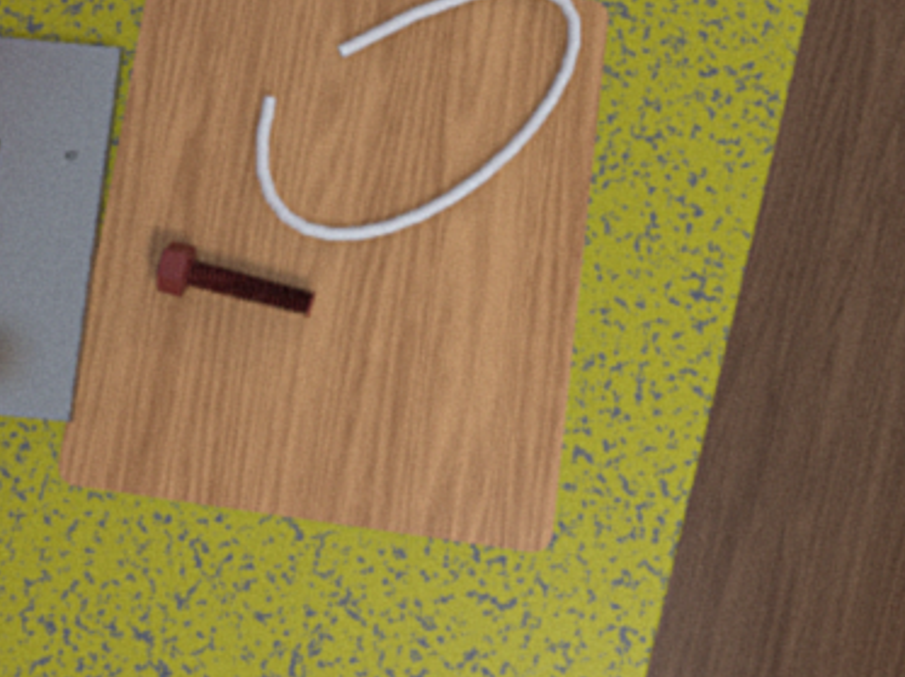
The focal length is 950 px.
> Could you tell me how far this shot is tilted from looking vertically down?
approximately 7°
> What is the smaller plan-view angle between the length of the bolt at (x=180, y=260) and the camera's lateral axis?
approximately 14°
